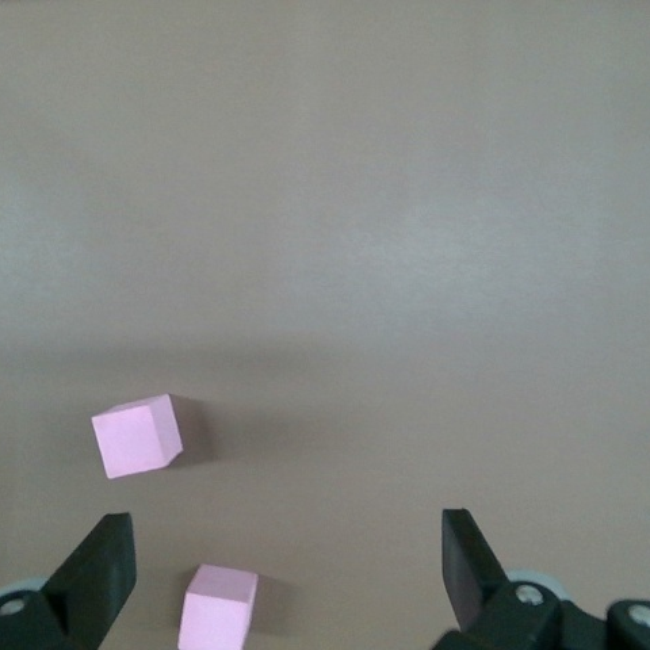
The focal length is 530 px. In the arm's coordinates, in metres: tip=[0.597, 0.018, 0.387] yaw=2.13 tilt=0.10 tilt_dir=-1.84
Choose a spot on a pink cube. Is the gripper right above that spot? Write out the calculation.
Pink cube: pixel (220, 596)
Where the gripper would land: (336, 368)
Error right in the image ≈ -0.118 m
Error up in the image ≈ -0.221 m
Image right, in the arm's axes = (cos(yaw), sin(yaw)) = (cos(2.13), sin(2.13)) = (-0.531, 0.848)
Image up, in the arm's axes = (-sin(yaw), cos(yaw)) = (-0.848, -0.531)
Move = error right × image right + error up × image up = -0.118 × (-0.531, 0.848) + (-0.221) × (-0.848, -0.531) = (0.250, 0.017) m
New position = tip + move = (0.597, 0.018) + (0.250, 0.017) = (0.847, 0.035) m
Distance to move = √(0.250² + 0.017²) = 0.251 m
Lined up (within 0.02 m)? 0.251 ≥ 0.02, so no
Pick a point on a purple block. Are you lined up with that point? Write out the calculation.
Purple block: pixel (138, 432)
Where the gripper would land: (336, 368)
Error right in the image ≈ -0.190 m
Error up in the image ≈ -0.052 m
Image right, in the arm's axes = (cos(yaw), sin(yaw)) = (cos(2.13), sin(2.13)) = (-0.531, 0.848)
Image up, in the arm's axes = (-sin(yaw), cos(yaw)) = (-0.848, -0.531)
Move = error right × image right + error up × image up = -0.190 × (-0.531, 0.848) + (-0.052) × (-0.848, -0.531) = (0.145, -0.134) m
New position = tip + move = (0.597, 0.018) + (0.145, -0.134) = (0.742, -0.116) m
Distance to move = √(0.145² + (-0.134)²) = 0.197 m
Lined up (within 0.02 m)? 0.197 ≥ 0.02, so no
